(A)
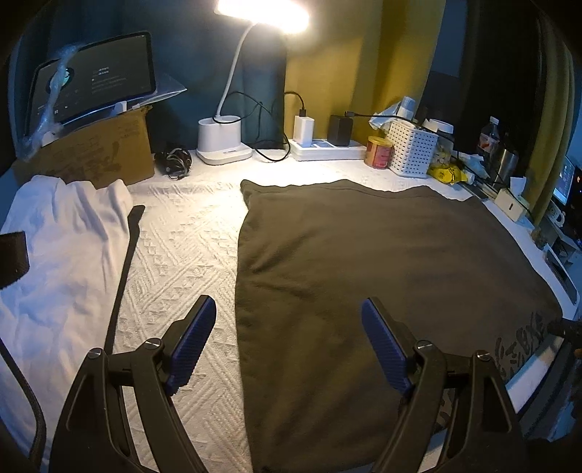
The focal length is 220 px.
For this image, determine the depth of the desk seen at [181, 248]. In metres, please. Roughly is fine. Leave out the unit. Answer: 0.22
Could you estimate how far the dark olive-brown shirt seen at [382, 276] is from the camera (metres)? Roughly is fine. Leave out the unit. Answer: 0.22
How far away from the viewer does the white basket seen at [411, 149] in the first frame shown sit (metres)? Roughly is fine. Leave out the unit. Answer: 0.39
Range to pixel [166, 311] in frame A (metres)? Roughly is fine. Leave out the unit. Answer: 0.17
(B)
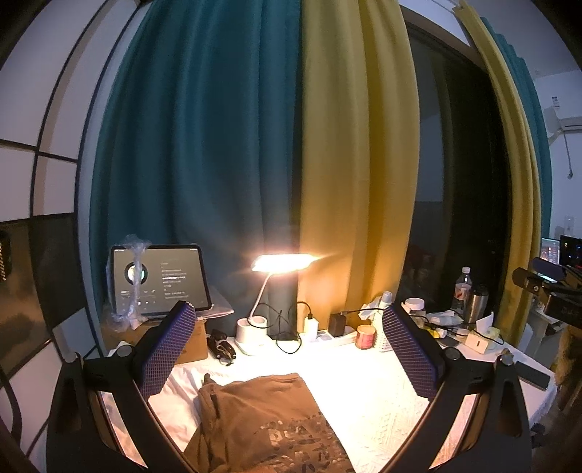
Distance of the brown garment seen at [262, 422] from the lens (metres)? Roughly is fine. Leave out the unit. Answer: 0.30
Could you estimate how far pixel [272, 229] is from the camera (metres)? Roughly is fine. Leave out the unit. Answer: 0.57
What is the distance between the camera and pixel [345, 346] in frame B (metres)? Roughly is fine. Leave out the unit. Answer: 0.62
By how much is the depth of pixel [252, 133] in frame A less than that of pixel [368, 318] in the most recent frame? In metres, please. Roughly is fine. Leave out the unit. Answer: 0.19
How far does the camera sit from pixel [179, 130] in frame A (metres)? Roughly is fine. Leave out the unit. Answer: 0.39
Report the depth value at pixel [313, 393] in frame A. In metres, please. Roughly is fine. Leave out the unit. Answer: 0.13
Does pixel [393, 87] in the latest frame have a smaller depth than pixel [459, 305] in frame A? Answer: No.
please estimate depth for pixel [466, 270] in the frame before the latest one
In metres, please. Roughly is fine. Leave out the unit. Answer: 0.23
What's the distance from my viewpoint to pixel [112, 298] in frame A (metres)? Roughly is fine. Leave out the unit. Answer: 0.15
